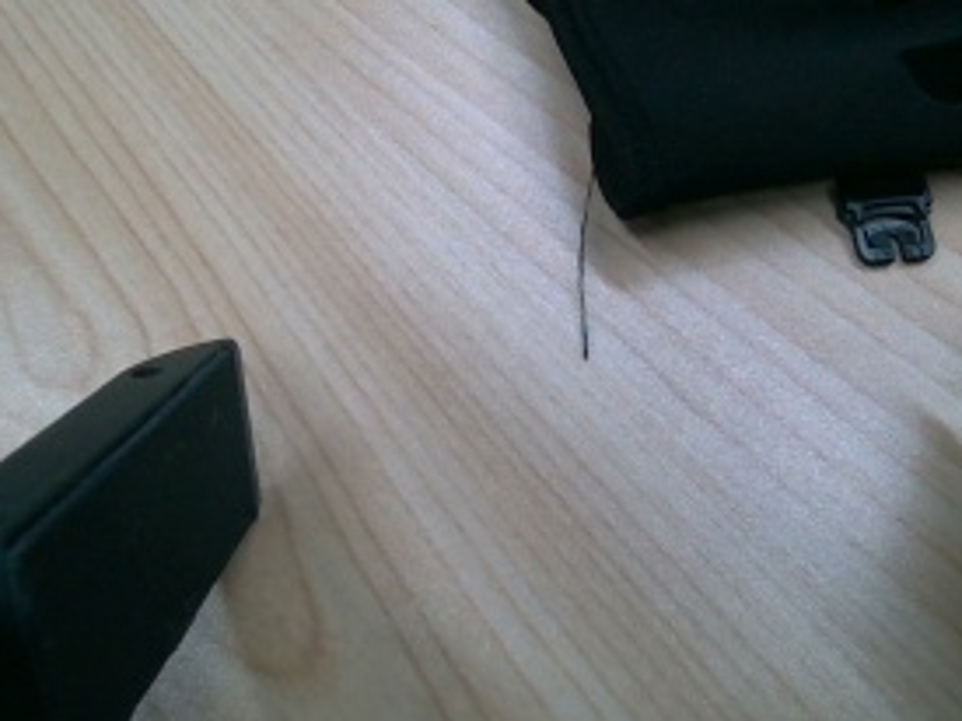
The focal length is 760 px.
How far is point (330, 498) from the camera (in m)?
0.10
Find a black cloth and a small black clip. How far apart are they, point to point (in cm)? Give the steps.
Black cloth: at (813, 33), depth ≈ 11.9 cm
Small black clip: at (883, 204), depth ≈ 11.5 cm
Offset in the image plane ≈ 2.9 cm
Depth offset = 11.9 - 11.5 = 0.4 cm
Total distance = √(offset in the image plane² + depth offset²) = √(2.9² + 0.4²) = 2.9 cm
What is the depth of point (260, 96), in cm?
12.7
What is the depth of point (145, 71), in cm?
12.9
